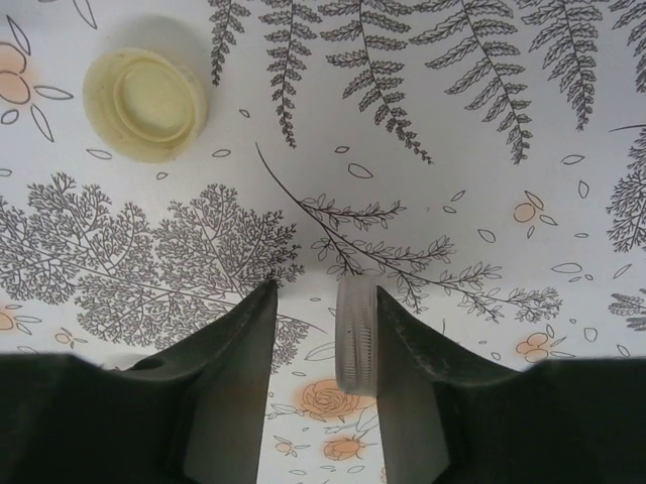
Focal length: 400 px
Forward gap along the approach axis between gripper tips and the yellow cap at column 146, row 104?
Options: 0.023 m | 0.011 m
0.023 m
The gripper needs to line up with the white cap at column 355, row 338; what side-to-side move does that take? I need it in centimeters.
Right: 1.2 cm
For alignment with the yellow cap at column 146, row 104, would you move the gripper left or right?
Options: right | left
left
